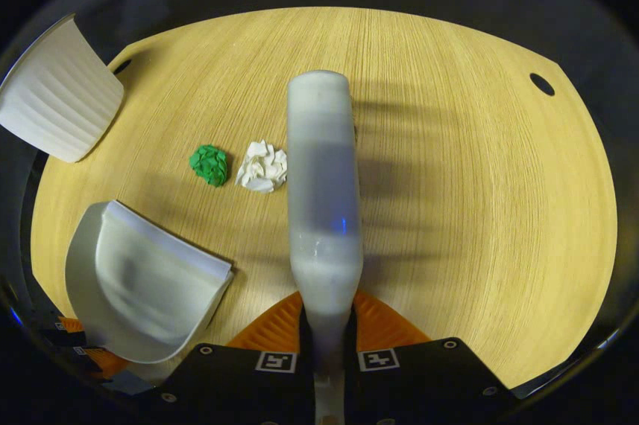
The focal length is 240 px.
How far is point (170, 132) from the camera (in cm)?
24.4
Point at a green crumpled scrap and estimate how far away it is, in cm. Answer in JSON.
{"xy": [209, 164], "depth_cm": 20.0}
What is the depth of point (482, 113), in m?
0.218
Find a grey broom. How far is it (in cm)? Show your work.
Position in the image: (323, 186)
Edges: (290, 256), (361, 252)
Size in pixels = √((361 − 290)² + (256 − 252)²) = 71 px
Actual size ≈ 3.5 cm
Distance = focal length × actual size / size in pixels = 240 × 3.5 / 71 = 11.8 cm
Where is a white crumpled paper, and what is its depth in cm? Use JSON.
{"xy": [262, 166], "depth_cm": 19.0}
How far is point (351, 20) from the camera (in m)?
0.301
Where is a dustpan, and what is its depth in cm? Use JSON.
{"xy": [146, 283], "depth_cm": 17.7}
